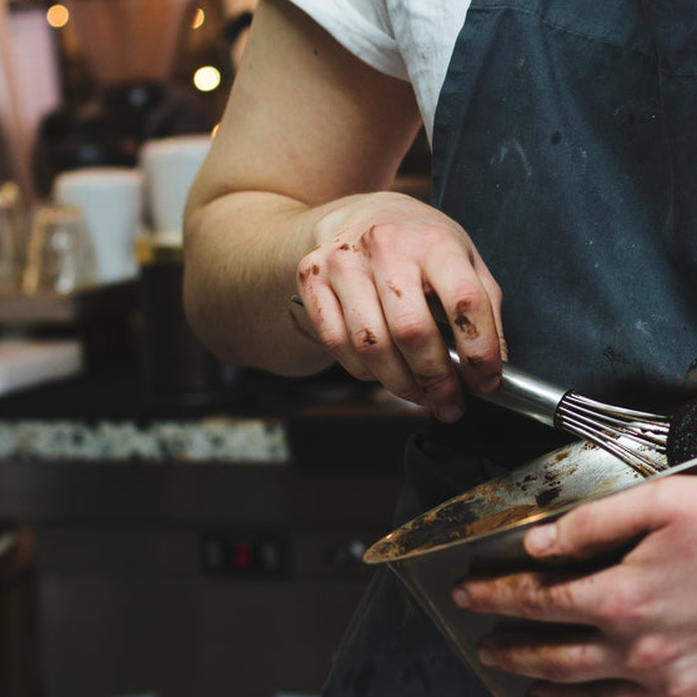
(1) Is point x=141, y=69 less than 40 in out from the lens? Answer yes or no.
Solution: no
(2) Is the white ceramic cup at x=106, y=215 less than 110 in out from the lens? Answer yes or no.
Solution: yes
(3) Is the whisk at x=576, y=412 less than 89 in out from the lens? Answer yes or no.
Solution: yes
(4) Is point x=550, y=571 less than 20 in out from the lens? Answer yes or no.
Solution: no
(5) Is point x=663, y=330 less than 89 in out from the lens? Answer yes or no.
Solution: yes
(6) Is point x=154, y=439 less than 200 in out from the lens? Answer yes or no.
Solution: yes
